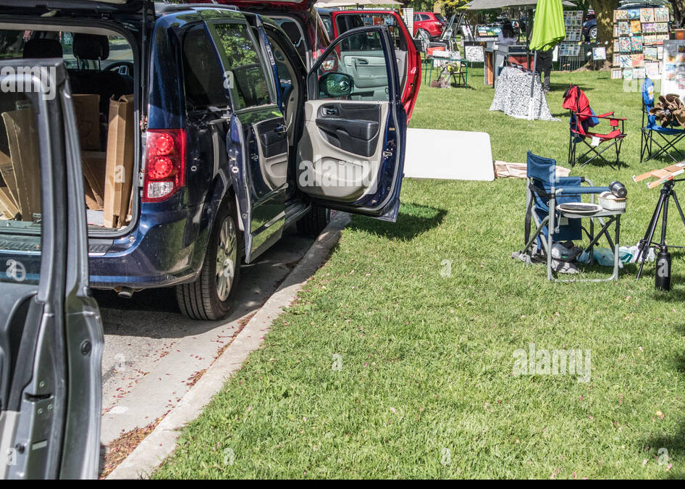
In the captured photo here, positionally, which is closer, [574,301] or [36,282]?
[36,282]

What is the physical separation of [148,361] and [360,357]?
4.41ft

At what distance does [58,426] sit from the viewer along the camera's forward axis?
249cm

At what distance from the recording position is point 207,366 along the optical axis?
17.0 feet

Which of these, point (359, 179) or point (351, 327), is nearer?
point (351, 327)

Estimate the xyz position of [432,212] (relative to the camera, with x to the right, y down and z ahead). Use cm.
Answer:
(97, -34, 887)

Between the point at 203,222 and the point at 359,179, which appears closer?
the point at 203,222

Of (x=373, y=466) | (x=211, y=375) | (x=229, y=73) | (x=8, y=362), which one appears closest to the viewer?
(x=8, y=362)

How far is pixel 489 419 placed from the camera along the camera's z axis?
4.34 m

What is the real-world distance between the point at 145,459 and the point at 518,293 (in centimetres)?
343

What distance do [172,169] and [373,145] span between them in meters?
2.48

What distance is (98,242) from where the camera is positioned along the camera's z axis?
498cm

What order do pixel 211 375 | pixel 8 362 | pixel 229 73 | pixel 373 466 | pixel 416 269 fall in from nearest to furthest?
pixel 8 362 → pixel 373 466 → pixel 211 375 → pixel 229 73 → pixel 416 269

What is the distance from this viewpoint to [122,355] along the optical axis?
5318 mm

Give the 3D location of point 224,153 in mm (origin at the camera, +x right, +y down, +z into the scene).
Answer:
(-803, -623, 5626)

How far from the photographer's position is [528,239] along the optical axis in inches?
291

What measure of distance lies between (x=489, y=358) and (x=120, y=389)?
7.23 ft

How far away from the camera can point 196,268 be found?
5.36 m

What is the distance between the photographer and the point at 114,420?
14.5ft

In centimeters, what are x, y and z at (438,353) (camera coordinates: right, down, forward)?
(59, 67, 516)

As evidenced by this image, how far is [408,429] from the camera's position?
4.20 meters

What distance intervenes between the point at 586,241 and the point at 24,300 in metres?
6.13

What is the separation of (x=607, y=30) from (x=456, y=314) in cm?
2780
